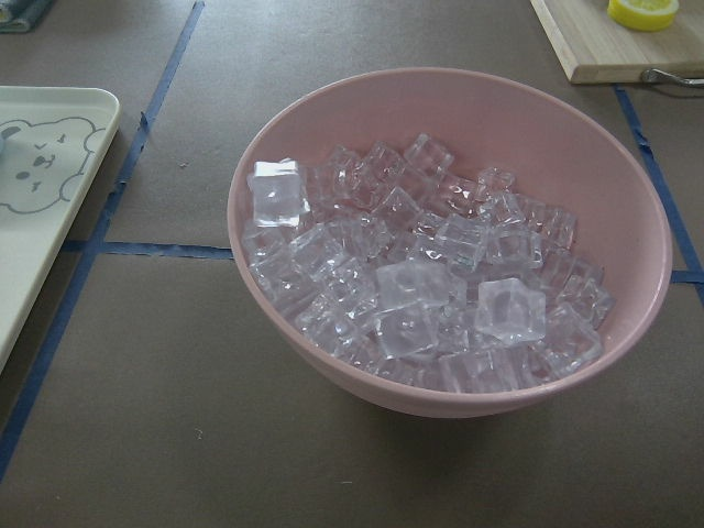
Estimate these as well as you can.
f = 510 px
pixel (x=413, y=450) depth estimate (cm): 27
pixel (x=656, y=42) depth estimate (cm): 46
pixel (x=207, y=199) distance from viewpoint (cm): 37
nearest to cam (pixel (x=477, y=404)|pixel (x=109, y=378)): pixel (x=477, y=404)
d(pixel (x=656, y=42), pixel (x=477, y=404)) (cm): 44
